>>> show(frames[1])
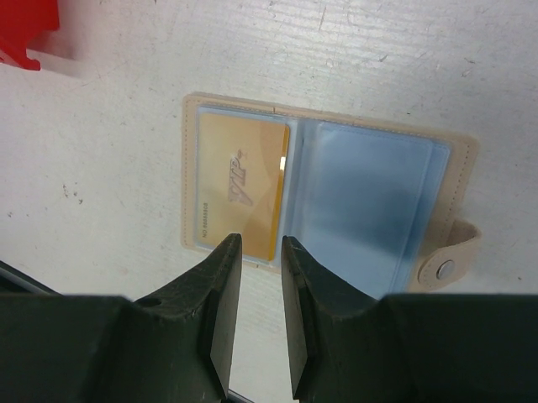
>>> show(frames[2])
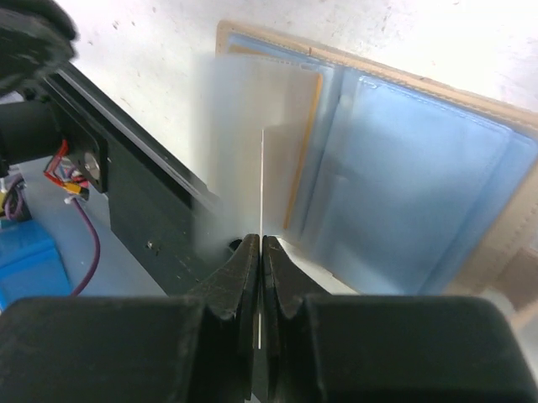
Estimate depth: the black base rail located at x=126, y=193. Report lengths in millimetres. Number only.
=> 331
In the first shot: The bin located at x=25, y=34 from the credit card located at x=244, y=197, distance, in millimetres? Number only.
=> 169
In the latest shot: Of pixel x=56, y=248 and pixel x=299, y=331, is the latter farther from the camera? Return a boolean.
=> false
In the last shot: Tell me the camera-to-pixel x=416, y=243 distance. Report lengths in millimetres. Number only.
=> 142
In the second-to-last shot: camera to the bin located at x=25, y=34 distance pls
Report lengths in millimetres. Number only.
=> 203
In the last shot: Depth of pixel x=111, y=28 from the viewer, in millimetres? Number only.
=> 247
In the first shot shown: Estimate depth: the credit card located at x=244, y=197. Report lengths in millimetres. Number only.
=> 204
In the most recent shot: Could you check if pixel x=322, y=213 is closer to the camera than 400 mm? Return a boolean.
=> true
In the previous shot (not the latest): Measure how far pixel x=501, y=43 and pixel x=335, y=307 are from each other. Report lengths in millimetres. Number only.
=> 142
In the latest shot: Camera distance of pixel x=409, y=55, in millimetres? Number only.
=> 119
